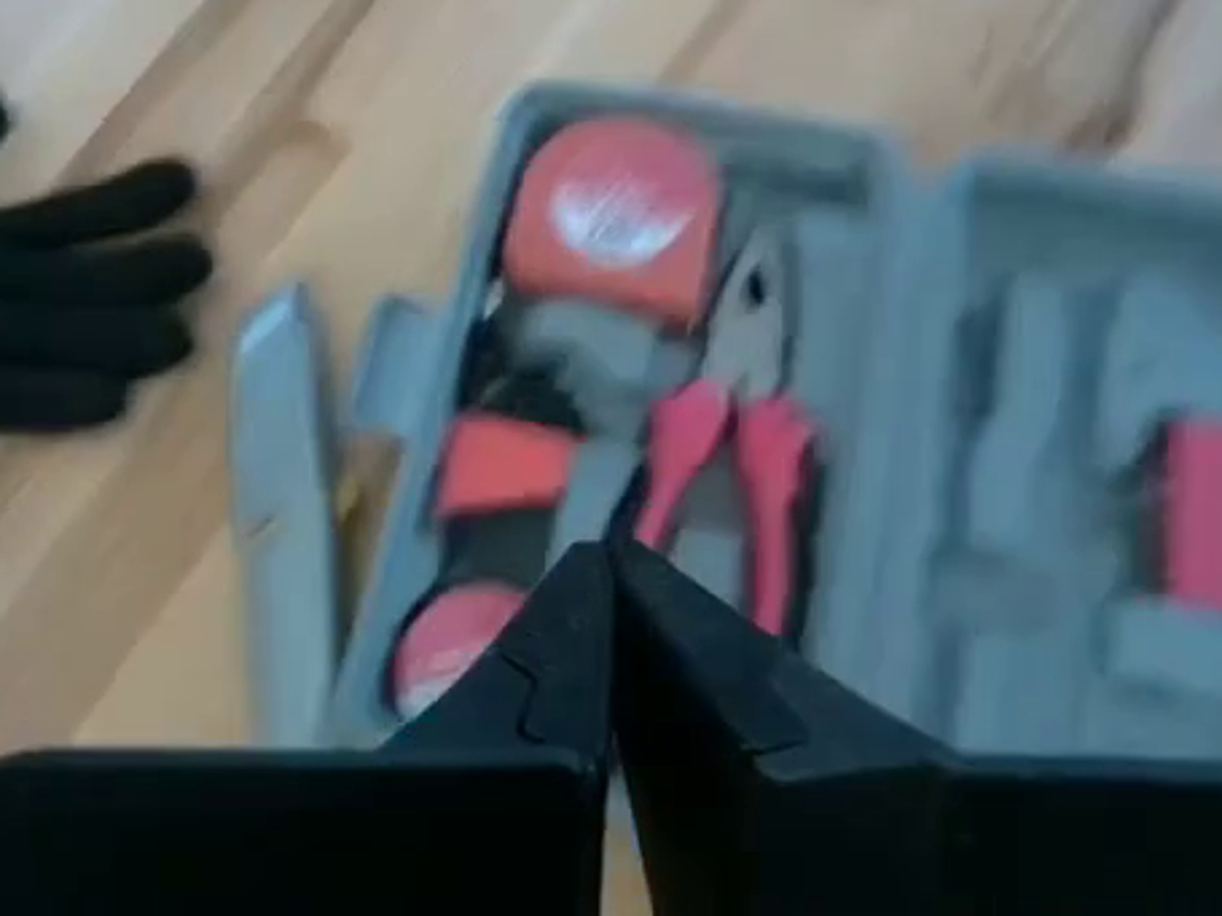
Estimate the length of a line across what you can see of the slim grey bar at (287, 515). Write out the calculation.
Actual size ≈ 2.9 cm
Opposite edges: (231, 518), (330, 514)
Size in pixels = sqrt((330 - 231)^2 + (518 - 514)^2) = 99 px
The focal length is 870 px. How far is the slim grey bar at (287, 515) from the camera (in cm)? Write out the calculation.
Depth = focal length * actual size / size in pixels = 870 * 2.9 / 99 = 25.5 cm
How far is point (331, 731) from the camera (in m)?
0.229
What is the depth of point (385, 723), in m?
0.226
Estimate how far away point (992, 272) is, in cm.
25.7
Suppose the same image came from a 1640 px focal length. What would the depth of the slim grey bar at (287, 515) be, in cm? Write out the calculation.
Depth = focal length * actual size / size in pixels = 1640 * 2.9 / 99 = 48.0 cm
